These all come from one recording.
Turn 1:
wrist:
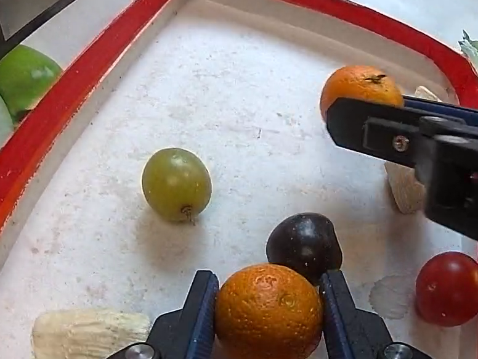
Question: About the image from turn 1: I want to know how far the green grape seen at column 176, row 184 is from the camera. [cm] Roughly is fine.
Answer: I'd say 13 cm.

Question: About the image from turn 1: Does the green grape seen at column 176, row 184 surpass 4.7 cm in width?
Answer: no

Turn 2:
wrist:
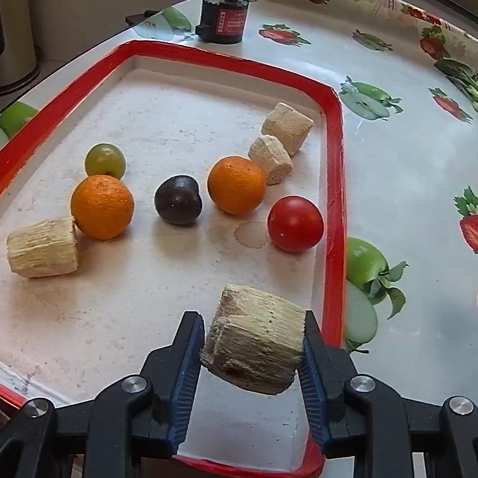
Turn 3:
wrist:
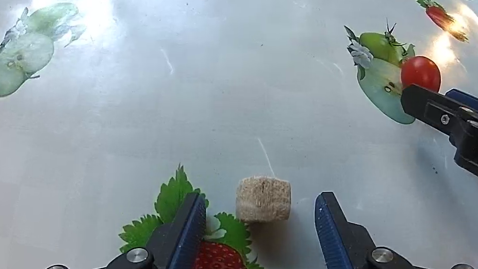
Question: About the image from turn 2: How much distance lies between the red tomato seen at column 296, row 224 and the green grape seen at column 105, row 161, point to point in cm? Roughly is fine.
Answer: approx 12 cm

